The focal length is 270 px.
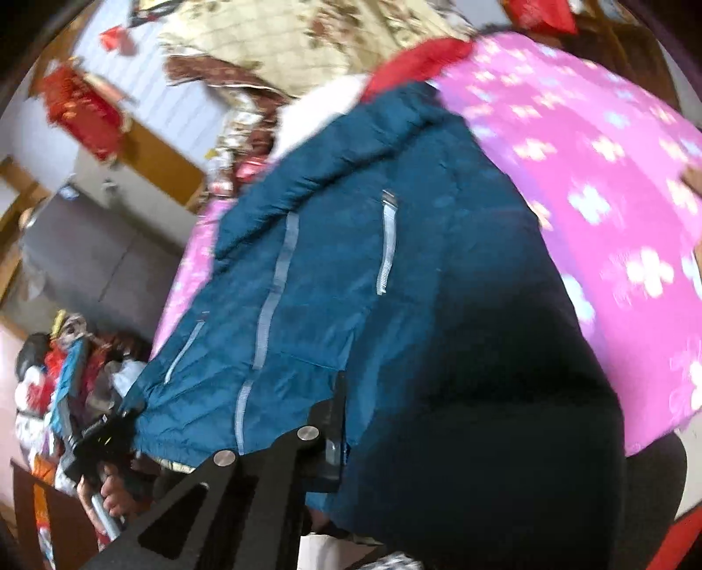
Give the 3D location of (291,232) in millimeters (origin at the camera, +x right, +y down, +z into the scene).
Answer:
(-84, -106, 350)

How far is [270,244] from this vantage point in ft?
1.262

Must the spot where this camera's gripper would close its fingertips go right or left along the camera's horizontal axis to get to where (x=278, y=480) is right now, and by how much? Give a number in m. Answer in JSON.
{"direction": "left", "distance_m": 0.020}

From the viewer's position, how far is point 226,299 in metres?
0.392

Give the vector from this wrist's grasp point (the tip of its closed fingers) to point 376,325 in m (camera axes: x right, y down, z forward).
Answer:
(0.015, -0.026, 0.053)

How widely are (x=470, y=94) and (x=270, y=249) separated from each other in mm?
437

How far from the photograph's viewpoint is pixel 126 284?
112.0 centimetres

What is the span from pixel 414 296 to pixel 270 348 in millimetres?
158

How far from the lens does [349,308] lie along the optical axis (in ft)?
0.737

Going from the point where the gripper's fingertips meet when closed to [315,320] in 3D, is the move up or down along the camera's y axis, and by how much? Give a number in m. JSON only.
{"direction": "up", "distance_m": 0.028}

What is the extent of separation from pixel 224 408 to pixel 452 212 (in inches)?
11.27

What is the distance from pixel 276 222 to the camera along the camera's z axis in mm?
396

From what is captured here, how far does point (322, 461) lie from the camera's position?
7.1cm

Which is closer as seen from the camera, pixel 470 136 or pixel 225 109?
pixel 470 136

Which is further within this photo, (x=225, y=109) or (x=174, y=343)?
(x=225, y=109)

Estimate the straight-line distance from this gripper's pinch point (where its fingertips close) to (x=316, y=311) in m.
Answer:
0.126

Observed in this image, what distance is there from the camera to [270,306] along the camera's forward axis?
299 millimetres

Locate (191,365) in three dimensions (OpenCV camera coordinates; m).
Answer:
(-0.225, 0.076, 0.323)

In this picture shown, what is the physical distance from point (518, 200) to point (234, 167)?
114.8 centimetres

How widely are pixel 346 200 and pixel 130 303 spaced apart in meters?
1.491

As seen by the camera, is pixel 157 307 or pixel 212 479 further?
pixel 157 307

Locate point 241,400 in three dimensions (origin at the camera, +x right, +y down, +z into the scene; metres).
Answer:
(-0.112, 0.091, 0.245)

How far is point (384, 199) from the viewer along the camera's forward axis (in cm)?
26.3

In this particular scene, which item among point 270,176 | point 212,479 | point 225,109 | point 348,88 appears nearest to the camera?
point 212,479

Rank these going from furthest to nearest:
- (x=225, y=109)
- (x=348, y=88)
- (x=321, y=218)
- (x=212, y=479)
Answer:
(x=225, y=109) > (x=348, y=88) > (x=321, y=218) > (x=212, y=479)

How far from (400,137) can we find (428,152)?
0.187 feet

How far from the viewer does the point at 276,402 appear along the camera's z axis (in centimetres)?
22.2
